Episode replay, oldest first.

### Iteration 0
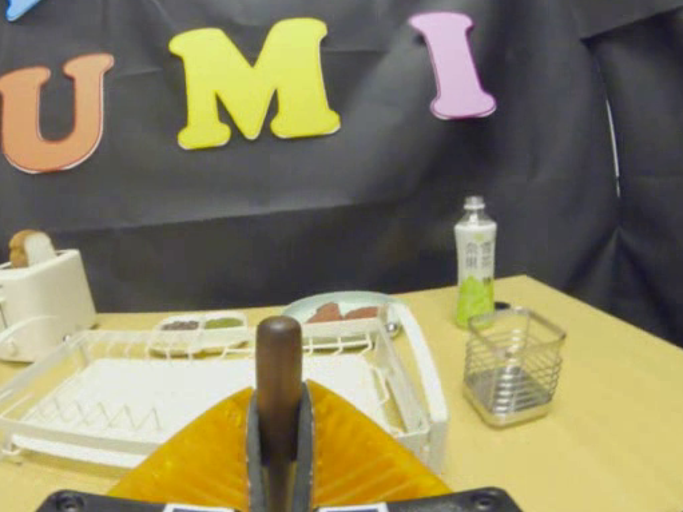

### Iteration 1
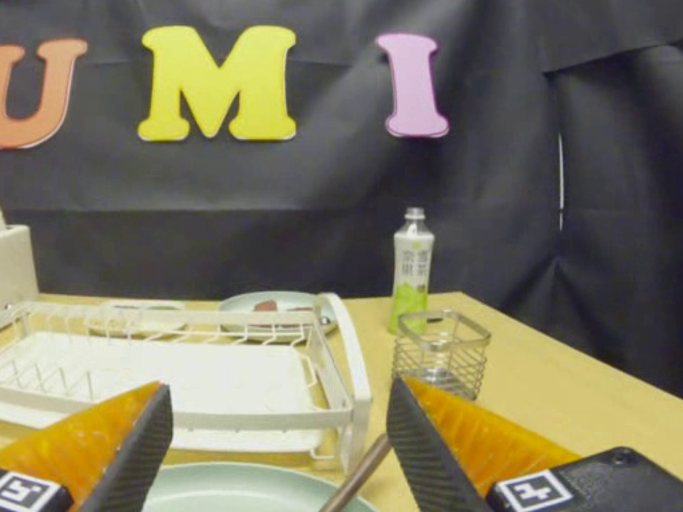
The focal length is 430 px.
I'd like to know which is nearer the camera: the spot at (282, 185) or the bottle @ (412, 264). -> bottle @ (412, 264)
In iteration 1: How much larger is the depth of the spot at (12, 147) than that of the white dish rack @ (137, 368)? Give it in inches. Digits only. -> 10.8
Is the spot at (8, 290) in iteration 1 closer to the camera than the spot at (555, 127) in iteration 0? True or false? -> True
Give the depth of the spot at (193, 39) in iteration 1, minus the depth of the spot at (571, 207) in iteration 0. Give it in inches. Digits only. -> -5.8
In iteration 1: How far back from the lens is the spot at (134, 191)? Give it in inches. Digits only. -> 32.7
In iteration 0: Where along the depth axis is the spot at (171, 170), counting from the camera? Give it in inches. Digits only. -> 33.1
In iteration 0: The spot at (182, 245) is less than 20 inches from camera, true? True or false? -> False
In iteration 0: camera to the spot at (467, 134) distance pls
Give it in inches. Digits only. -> 36.0
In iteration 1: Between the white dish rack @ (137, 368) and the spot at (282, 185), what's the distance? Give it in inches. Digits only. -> 22.8
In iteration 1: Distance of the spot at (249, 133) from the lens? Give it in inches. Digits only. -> 34.6
